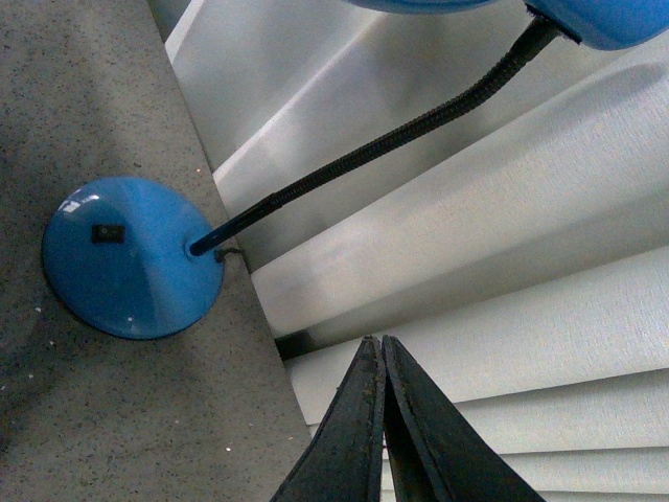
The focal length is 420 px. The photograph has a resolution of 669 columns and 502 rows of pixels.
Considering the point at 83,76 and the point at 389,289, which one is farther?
the point at 83,76

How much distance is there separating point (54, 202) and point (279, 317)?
0.211m

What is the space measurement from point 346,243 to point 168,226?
0.489ft

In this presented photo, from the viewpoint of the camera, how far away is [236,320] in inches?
15.35

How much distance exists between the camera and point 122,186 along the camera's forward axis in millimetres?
341

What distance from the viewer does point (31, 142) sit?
0.319 meters

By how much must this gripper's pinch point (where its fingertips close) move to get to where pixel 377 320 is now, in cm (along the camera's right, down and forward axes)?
(2.9, 3.4, 26.4)

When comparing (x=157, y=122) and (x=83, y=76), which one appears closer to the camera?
(x=83, y=76)

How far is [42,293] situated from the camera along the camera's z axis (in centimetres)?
28.6

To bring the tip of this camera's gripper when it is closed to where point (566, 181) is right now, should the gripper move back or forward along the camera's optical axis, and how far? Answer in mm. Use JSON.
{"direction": "forward", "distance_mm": 120}

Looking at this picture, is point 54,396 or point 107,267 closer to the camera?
point 54,396

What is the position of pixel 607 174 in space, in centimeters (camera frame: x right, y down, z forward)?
(14.0, -4.2, 21.1)

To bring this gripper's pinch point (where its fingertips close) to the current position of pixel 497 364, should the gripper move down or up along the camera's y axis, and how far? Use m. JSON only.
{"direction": "down", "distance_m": 0.045}

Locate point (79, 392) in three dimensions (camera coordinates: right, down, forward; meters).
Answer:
(-0.174, 0.093, 0.280)

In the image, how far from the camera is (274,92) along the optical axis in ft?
1.501

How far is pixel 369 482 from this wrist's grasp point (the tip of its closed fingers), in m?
0.043

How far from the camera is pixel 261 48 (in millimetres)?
420

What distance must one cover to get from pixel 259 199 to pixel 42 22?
24.2cm

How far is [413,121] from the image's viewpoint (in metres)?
0.217

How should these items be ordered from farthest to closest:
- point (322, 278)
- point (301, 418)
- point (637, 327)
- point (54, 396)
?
point (301, 418) → point (322, 278) → point (54, 396) → point (637, 327)

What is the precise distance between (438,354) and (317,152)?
19.1cm

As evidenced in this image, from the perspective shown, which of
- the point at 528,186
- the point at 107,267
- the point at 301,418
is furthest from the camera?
the point at 301,418

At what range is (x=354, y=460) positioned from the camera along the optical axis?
0.205ft

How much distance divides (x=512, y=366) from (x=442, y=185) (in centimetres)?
12.0

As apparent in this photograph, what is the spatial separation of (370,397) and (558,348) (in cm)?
19.7

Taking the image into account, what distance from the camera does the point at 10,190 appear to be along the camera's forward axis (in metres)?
0.297

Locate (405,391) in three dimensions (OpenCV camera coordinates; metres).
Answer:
(0.013, 0.026, 0.079)
